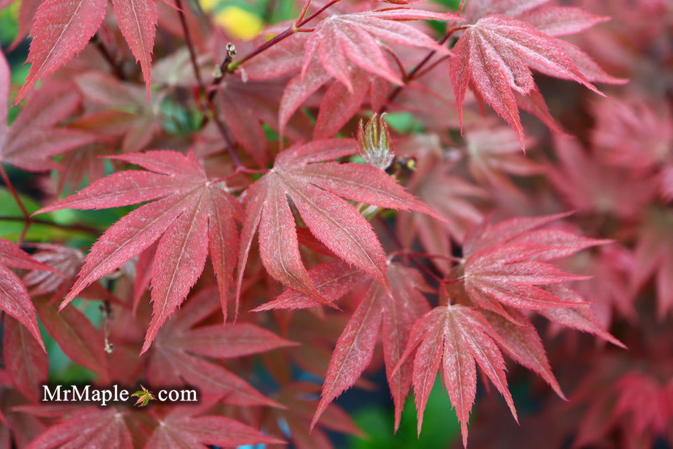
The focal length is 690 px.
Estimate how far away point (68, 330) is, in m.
0.239
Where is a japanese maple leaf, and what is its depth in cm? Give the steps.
Position in the image: (157, 219)
Opposite edges: (42, 209), (233, 255)
Size in the image = √((233 - 42)² + (255 - 209)²) = 196 px
Actual size ≈ 6.1 cm
Distance = focal length · actual size / size in the image = 690 · 6.1 / 196 = 21.5 cm
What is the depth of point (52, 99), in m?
0.256
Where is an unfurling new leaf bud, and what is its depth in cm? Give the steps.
Position in the image: (375, 142)
Opposite edges: (371, 116), (381, 169)
Size in the image = √((381 - 371)² + (169 - 116)²) = 54 px
Actual size ≈ 1.7 cm
Distance = focal length · actual size / size in the image = 690 · 1.7 / 54 = 21.7 cm
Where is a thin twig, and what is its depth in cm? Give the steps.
Position in the image: (417, 69)
Opposite edges: (379, 112), (462, 26)
Size in the image = √((462 - 379)² + (112 - 26)²) = 120 px
Actual size ≈ 4.3 cm
Distance = focal length · actual size / size in the image = 690 · 4.3 / 120 = 24.7 cm
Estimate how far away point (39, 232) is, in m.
0.292
